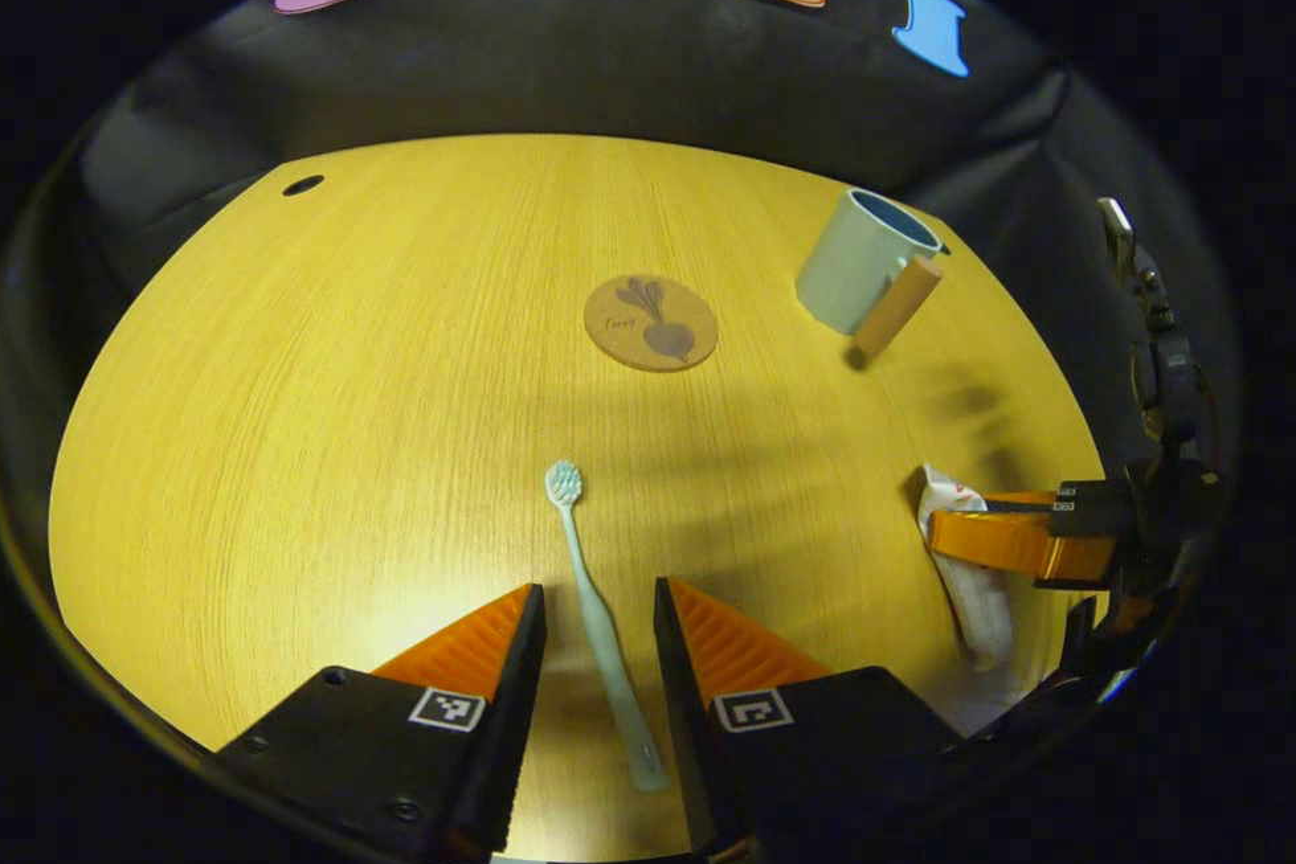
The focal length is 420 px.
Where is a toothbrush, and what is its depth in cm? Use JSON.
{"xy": [595, 617], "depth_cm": 15.3}
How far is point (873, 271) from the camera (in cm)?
21.3
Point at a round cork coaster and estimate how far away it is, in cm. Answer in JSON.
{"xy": [650, 322], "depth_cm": 25.2}
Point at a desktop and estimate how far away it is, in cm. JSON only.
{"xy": [317, 392], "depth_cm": 20.1}
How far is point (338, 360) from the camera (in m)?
0.214
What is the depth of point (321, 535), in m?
0.161
